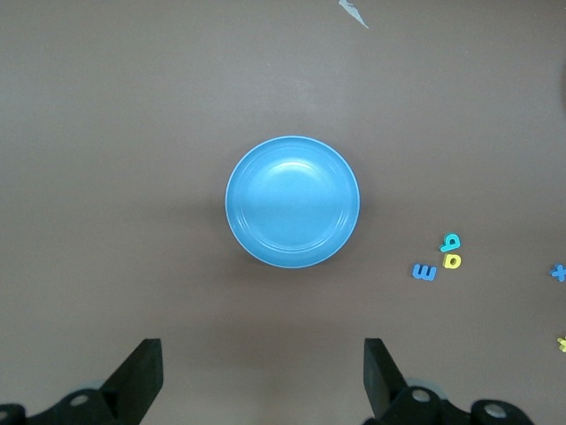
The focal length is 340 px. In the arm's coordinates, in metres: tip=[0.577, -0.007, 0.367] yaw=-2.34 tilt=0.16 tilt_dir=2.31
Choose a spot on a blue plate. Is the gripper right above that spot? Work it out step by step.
Blue plate: at (293, 201)
Where the gripper would land: (280, 199)
Offset right in the picture ≈ 0.019 m
Offset up in the picture ≈ -0.004 m
Picture right, in the arm's axes = (cos(yaw), sin(yaw)) = (cos(-2.34), sin(-2.34)) = (-0.696, -0.718)
Picture up, in the arm's axes = (-sin(yaw), cos(yaw)) = (0.718, -0.696)
Move = offset right × picture right + offset up × picture up = 0.019 × (-0.696, -0.718) + (-0.004) × (0.718, -0.696) = (-0.016, -0.011) m
Goal = tip + move = (0.577, -0.007) + (-0.016, -0.011) = (0.561, -0.018) m
Distance to move = √((-0.016)² + (-0.011)²) = 0.019 m
Lined up (within 0.02 m)? 0.019 < 0.02, so yes
